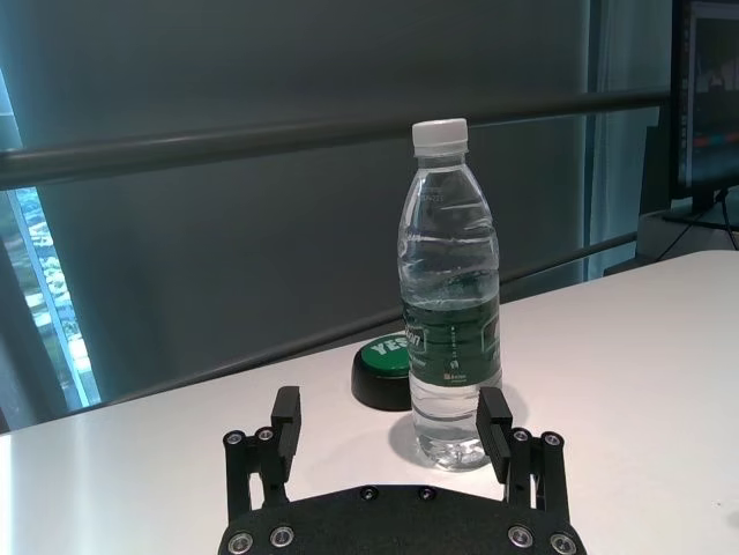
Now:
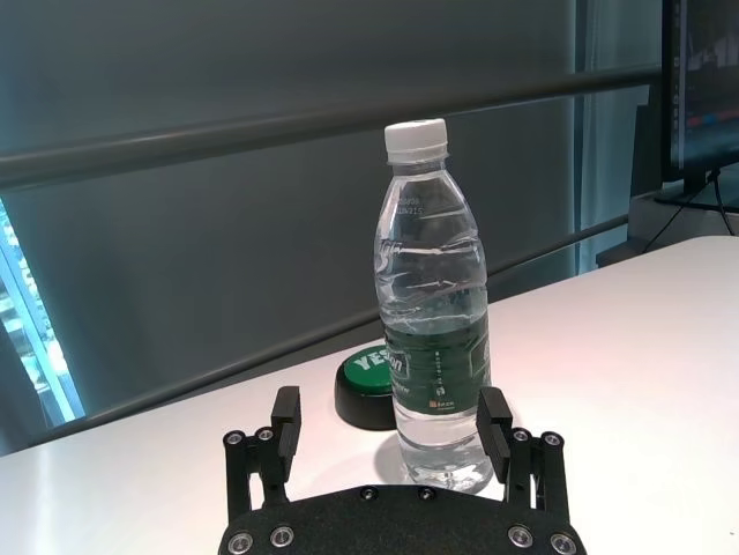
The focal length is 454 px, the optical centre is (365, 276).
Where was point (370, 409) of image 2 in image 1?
[385, 391]
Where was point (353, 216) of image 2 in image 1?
[368, 223]
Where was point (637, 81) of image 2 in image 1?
[647, 102]
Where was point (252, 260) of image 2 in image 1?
[269, 261]
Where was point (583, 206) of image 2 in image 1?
[593, 223]
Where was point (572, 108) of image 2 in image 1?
[583, 127]
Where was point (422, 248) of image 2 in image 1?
[441, 237]
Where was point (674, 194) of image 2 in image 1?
[683, 213]
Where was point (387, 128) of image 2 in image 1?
[414, 126]
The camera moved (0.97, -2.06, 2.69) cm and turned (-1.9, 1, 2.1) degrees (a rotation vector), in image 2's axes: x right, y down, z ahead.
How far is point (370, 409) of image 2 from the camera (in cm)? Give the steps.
In image 1: (385, 391)
Lens distortion: small
Corrected for the turn = (385, 391) rotated by (1.9, -1, -2.1) degrees = (381, 374)
Shift in y = 374 - 409 = -35 px
Pixels from centre = 374 - 276 = 98 px
Depth = (focal length × move down - pixels from centre × move ahead) / shift = (454 × (-2.06) - 98 × 2.69) / (-35) = (-935.24 - 263.62) / (-35) = -1198.86 / (-35) = 34.3 cm
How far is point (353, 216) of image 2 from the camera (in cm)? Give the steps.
In image 1: (368, 223)
Lens distortion: small
Corrected for the turn = (368, 223) rotated by (1.9, -1, -2.1) degrees = (358, 208)
Shift in y = 208 - 216 = -8 px, too small to triangulate
Depth by eye ≈ 95.7 cm
